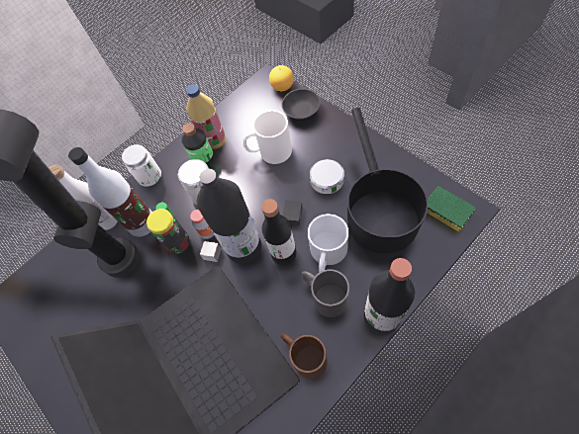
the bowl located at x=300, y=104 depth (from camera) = 117.1 centimeters.
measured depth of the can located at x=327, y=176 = 101.6 centimeters.
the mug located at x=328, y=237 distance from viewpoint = 97.4 centimeters.
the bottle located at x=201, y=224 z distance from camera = 95.3 centimeters.
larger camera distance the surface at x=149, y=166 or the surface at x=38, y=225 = The surface at x=38, y=225.
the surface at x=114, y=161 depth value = 206.7 centimeters.
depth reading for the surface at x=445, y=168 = 184.9 centimeters.
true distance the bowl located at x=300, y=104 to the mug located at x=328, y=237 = 42.1 centimeters.
